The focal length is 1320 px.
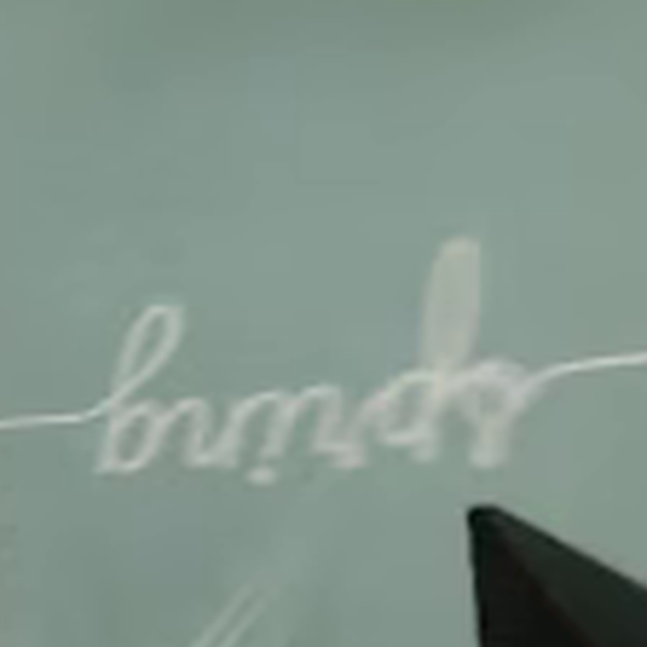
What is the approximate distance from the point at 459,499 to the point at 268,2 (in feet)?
0.365

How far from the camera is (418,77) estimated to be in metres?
0.265

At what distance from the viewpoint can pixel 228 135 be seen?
27.8cm

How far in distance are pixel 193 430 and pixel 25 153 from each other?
0.073 m

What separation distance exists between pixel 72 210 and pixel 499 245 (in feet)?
0.313

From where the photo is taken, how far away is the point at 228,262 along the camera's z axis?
286mm

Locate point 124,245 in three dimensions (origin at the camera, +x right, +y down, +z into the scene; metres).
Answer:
(-0.044, -0.017, 0.292)

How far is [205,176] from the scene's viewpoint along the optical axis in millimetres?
282

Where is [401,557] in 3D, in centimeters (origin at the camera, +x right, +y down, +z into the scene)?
(1.7, 5.1, 29.1)

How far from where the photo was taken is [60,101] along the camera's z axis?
288mm

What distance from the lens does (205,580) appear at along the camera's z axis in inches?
12.13

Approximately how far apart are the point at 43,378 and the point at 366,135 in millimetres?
98

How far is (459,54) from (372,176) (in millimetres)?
30

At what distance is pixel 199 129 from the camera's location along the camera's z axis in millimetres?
280

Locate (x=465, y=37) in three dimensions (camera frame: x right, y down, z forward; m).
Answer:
(0.028, -0.056, 0.261)

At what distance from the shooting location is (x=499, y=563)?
0.184 m

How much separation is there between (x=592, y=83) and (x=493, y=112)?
0.019 meters

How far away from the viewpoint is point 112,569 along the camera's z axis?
316 mm
